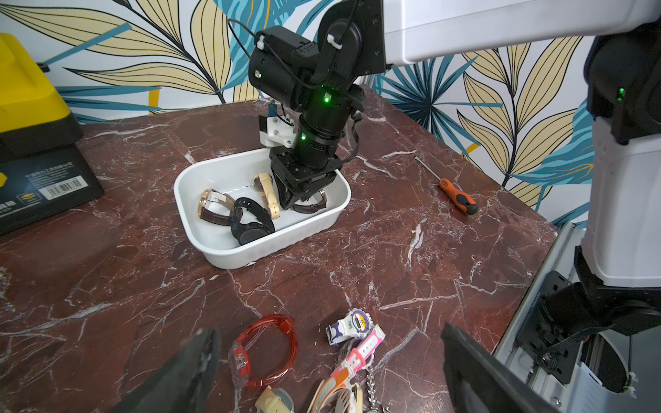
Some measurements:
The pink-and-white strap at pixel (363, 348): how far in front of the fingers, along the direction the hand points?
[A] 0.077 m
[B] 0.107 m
[B]
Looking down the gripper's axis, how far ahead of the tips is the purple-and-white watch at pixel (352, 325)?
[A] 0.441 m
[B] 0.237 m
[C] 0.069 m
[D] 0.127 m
[D]
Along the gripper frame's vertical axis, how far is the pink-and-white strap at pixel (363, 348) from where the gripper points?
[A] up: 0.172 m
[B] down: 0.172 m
[B]
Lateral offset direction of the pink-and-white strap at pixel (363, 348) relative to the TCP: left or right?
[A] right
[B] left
[A]
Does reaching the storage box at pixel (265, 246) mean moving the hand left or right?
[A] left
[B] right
[A]
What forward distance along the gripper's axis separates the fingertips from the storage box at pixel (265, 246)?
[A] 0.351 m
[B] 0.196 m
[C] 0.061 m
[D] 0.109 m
[B]
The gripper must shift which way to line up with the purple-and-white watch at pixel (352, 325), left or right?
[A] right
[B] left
[A]
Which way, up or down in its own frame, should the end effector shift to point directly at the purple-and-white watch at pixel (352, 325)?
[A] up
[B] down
[B]
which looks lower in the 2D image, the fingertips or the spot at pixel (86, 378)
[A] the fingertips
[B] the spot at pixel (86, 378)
[B]
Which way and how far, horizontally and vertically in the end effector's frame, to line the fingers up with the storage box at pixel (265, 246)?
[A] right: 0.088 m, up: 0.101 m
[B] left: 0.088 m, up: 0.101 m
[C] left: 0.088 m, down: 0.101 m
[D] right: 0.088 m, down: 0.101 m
[C]
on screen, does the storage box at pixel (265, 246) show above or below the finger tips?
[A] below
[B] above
[B]
